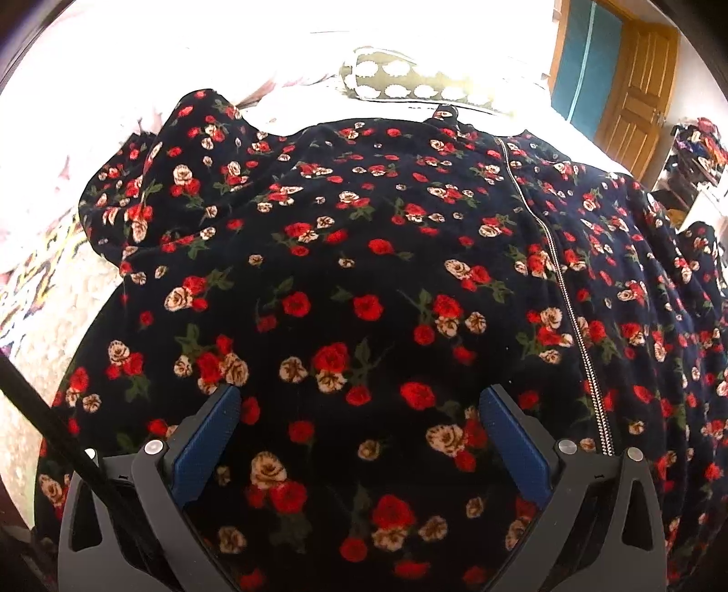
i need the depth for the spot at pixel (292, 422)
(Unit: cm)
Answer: Approx. 9.8 cm
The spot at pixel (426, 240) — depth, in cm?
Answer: Approx. 15.8 cm
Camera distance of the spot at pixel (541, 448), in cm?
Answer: Approx. 6.2 cm
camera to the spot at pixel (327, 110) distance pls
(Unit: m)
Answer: Approx. 0.362 m
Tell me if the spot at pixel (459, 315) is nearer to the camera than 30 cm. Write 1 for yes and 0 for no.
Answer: 1
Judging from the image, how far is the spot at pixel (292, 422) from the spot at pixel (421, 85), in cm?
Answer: Approx. 52.1 cm
